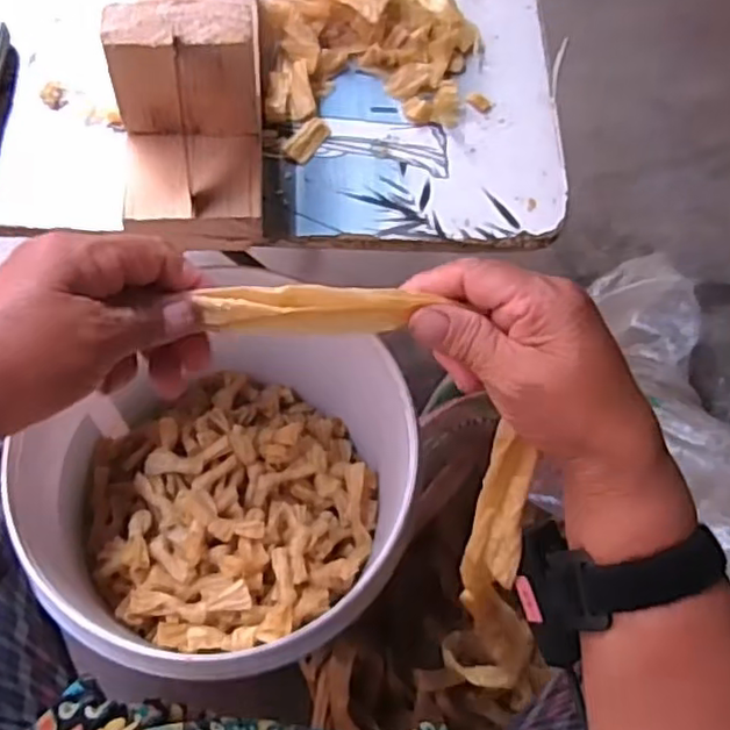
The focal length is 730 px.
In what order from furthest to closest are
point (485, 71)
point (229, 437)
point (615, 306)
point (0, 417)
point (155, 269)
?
point (615, 306) → point (229, 437) → point (485, 71) → point (155, 269) → point (0, 417)

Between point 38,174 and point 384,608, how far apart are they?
0.54 metres

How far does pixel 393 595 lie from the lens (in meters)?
0.78

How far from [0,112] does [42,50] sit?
6.6cm

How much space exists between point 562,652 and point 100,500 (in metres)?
0.47

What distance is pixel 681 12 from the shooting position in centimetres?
142.7

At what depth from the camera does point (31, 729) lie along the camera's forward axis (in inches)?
17.51

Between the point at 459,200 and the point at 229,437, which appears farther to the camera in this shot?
the point at 229,437

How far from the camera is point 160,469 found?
2.155ft

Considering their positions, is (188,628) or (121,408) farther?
(121,408)

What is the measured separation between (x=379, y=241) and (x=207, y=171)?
0.12 metres

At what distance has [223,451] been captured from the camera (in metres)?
0.67

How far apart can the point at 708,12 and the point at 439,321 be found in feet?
4.58

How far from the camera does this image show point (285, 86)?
0.50 meters

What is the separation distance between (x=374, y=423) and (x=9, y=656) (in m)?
0.41

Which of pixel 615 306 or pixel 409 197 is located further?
pixel 615 306

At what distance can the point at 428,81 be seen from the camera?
51.7 centimetres

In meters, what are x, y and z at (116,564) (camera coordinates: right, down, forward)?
(-0.208, 0.167, 0.607)

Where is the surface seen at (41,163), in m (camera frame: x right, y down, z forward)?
(-0.220, -0.137, 0.484)

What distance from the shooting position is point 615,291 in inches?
37.90

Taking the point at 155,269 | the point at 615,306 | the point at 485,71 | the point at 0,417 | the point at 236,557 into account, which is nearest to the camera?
the point at 0,417

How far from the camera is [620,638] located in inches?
12.88

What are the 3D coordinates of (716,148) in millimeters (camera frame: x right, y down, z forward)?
(602, -372, 1258)
